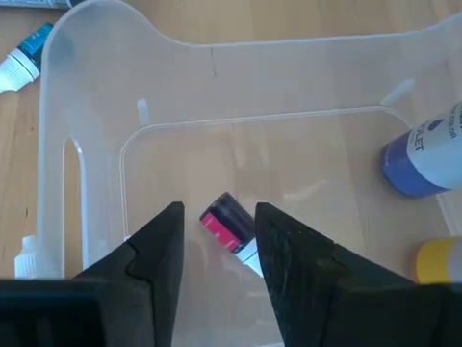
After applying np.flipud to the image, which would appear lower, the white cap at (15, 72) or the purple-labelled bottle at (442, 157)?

The white cap

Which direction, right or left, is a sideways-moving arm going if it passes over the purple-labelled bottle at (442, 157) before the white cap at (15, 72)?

Left

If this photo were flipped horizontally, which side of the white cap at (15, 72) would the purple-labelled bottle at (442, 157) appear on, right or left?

Left

